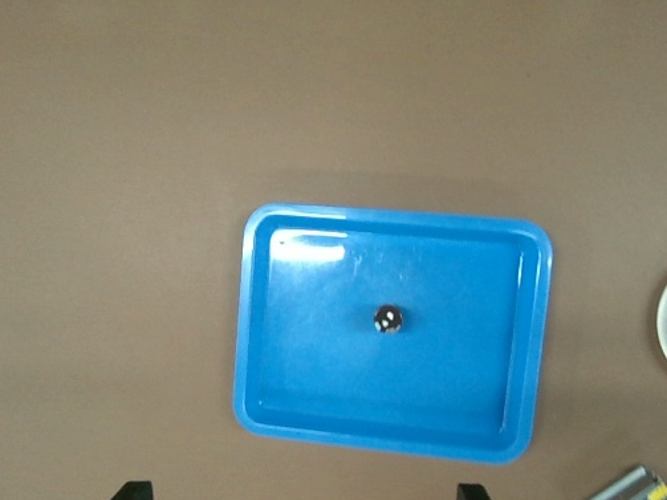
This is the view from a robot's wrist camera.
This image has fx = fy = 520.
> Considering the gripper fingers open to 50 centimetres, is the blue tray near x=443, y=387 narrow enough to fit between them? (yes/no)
Yes
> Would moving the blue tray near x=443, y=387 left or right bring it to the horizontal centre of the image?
left
